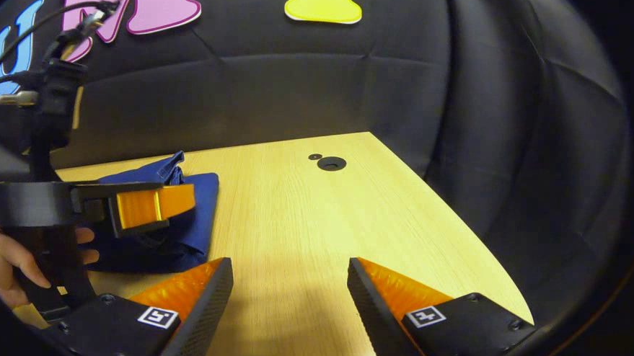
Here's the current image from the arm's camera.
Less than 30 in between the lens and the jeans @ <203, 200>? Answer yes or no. Yes.
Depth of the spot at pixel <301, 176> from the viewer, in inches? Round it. Roughly 16 in from the viewpoint.
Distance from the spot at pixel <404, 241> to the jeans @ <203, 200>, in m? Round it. approx 0.28 m
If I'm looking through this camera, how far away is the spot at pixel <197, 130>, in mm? I'd estimate 448 mm.
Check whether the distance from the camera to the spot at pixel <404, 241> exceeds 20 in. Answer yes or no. No.
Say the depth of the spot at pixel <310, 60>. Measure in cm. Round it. Depth: 40 cm.
